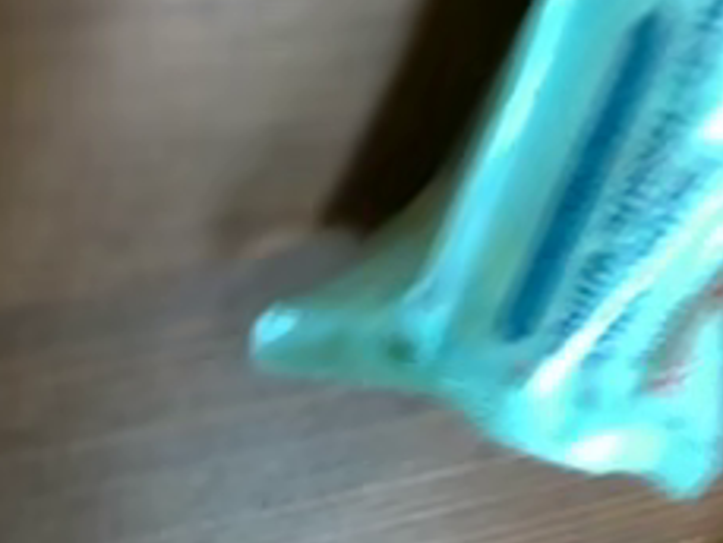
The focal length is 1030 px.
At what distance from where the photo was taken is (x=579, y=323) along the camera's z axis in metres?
0.15

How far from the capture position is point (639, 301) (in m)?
0.15

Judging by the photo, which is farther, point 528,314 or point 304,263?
point 304,263

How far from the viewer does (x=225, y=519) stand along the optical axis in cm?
19.8

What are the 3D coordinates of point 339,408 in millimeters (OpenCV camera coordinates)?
(-4, 26, 196)

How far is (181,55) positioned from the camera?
16.7 cm

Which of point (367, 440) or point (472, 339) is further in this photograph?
point (367, 440)

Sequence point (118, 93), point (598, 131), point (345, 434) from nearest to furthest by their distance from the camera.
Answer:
point (598, 131), point (118, 93), point (345, 434)

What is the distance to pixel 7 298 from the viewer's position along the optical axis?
0.17 metres

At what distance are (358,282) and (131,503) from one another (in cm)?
6.7

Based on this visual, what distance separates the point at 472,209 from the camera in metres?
0.15

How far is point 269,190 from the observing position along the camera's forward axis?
17.8cm

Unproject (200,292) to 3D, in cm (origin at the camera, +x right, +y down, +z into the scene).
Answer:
(-2.8, 0.4, 18.1)

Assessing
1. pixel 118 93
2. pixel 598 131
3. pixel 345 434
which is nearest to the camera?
pixel 598 131

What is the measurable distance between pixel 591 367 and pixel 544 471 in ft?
0.22

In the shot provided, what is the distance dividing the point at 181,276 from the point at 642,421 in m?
0.08

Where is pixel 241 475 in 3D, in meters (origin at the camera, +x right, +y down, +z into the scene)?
(-0.023, 0.039, 0.195)

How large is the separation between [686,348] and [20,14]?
0.370 ft

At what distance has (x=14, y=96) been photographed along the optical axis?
0.531ft

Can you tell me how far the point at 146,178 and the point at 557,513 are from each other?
0.372 ft

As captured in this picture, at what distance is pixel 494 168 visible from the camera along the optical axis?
144mm

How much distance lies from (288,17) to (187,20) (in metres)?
0.02

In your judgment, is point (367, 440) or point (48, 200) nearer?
point (48, 200)
